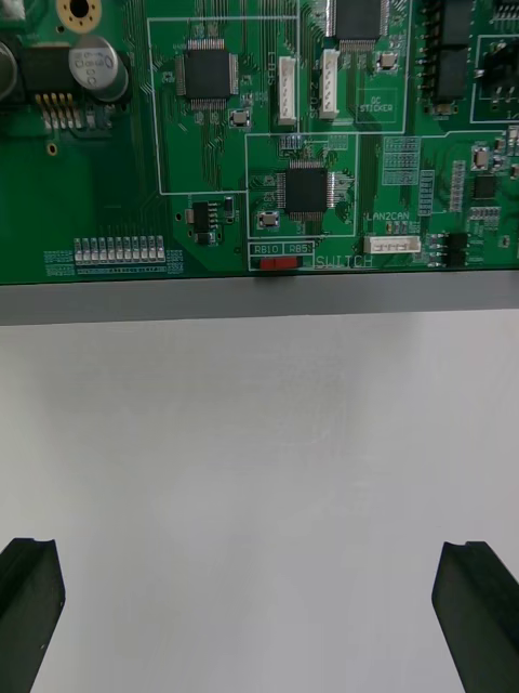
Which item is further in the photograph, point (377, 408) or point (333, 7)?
point (377, 408)

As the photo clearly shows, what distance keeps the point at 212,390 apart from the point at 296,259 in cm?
17.5

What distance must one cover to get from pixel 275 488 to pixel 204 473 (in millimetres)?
48

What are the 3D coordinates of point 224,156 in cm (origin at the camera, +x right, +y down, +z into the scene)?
(-0.7, -4.4, 9.8)

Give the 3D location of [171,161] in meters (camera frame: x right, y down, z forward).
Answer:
(-0.019, -0.043, 0.098)

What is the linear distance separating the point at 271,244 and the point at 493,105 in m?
0.059

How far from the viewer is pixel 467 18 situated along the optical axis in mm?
90

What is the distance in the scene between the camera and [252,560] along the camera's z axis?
29.1 cm

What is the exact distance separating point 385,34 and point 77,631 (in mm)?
372

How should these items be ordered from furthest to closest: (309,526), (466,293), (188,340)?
(309,526) → (188,340) → (466,293)

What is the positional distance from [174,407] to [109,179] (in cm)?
18.8

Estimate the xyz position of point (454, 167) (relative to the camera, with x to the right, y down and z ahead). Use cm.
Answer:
(4.8, -4.3, 10.0)

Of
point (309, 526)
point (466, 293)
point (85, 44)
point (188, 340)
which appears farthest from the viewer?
point (309, 526)

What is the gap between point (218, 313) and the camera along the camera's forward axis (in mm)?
109

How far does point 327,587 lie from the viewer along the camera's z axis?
29.4 cm

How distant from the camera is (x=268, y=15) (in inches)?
3.56

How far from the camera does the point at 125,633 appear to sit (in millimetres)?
297

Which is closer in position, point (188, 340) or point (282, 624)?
point (188, 340)

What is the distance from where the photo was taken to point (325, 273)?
107 millimetres

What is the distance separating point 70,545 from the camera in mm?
287

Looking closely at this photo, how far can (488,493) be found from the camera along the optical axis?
28.6 cm

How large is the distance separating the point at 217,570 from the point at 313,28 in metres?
0.301

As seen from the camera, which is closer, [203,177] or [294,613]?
[203,177]
